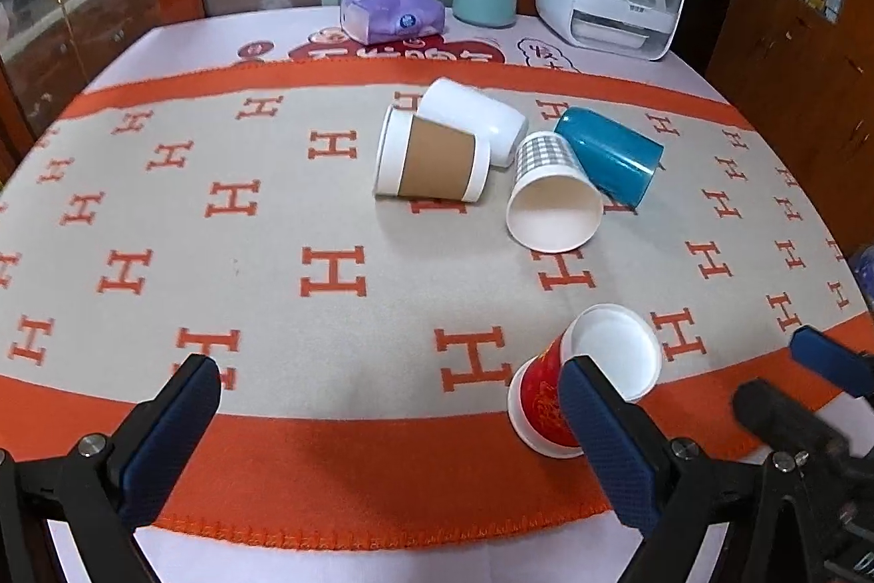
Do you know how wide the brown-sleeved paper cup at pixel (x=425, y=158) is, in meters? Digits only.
0.058
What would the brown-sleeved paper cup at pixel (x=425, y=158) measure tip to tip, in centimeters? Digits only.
8.5
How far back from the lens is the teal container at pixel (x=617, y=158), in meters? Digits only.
0.320
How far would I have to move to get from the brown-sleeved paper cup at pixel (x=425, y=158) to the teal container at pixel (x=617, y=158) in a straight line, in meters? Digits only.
0.180
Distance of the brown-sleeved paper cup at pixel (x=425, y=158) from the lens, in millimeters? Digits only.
299
